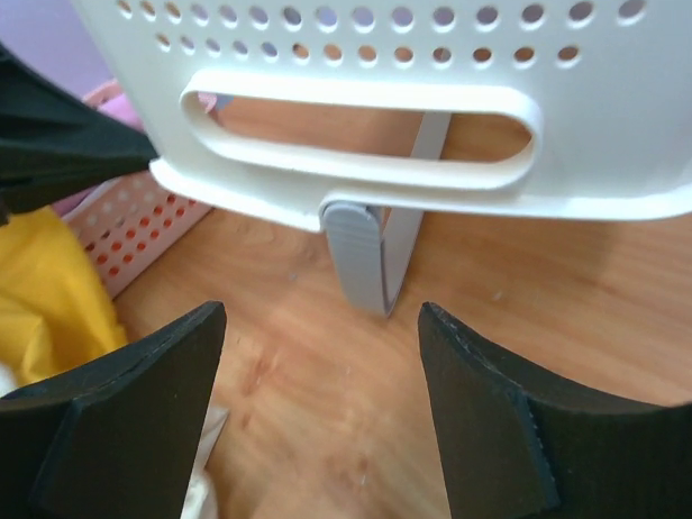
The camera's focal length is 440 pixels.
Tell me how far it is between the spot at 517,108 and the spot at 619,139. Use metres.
About 0.033 metres apart.

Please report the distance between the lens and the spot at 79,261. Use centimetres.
Looks like 29.1 centimetres.

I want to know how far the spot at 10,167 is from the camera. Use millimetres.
Somewhere near 194 millimetres.

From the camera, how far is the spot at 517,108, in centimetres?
It's about 12.7 centimetres away.

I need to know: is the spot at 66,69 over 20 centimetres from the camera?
yes

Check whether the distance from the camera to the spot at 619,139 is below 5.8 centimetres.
no

